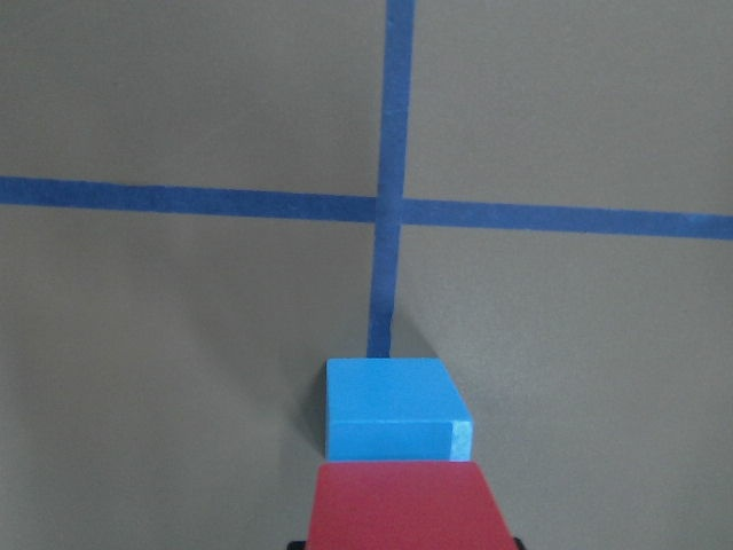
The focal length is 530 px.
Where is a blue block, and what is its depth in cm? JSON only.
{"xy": [393, 409], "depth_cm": 18.1}
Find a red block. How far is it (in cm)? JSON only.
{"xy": [372, 504], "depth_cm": 14.3}
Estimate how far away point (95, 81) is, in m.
0.18
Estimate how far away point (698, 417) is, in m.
0.24
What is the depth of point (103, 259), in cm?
20.1
